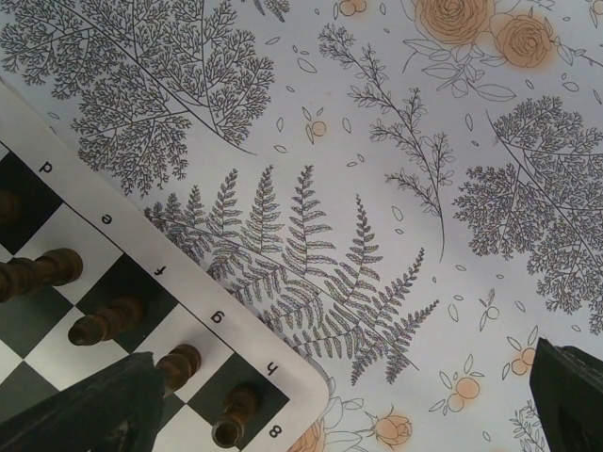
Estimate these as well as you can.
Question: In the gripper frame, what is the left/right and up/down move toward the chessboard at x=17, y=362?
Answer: left: 6.7 in, down: 2.9 in

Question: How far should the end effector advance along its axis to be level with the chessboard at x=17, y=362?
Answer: roughly 3.0 in

